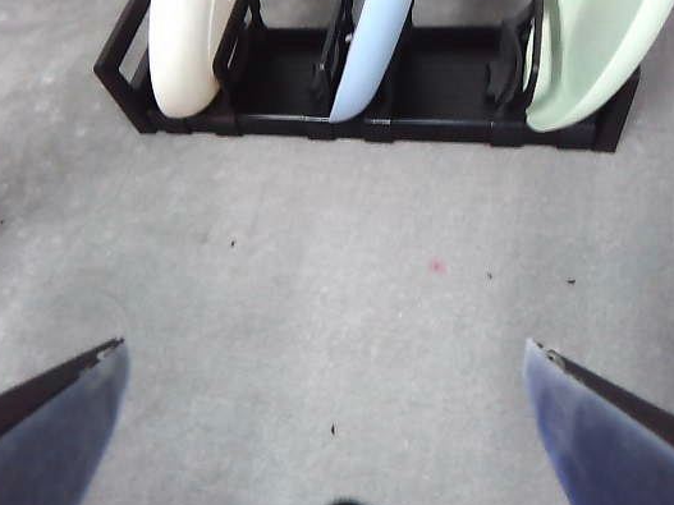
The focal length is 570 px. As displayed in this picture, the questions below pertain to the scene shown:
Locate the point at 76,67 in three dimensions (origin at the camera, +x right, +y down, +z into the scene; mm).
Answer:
(-261, -186, 578)

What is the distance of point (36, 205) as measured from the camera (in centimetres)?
50.1

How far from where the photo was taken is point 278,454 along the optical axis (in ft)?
1.21

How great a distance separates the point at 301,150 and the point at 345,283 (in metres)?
0.13

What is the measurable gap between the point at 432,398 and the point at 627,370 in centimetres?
11.9

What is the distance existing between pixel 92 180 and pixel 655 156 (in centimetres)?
45.1

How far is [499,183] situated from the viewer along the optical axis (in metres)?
0.43

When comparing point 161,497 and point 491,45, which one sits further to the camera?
point 491,45

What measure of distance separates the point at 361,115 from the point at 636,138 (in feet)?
0.68

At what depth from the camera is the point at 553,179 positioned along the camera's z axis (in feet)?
1.39

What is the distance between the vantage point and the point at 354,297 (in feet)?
1.34

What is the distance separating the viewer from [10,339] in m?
0.44

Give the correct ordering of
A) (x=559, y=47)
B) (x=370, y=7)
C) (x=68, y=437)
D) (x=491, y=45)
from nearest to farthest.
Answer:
(x=68, y=437)
(x=370, y=7)
(x=559, y=47)
(x=491, y=45)

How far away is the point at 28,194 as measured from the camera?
508 mm

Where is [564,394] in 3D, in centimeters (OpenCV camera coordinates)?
(4.6, 2.9, 11.6)

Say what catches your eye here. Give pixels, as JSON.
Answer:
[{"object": "rack", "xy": [362, 111]}]

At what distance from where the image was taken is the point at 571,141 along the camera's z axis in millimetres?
426

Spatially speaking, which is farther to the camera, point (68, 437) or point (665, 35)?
point (665, 35)
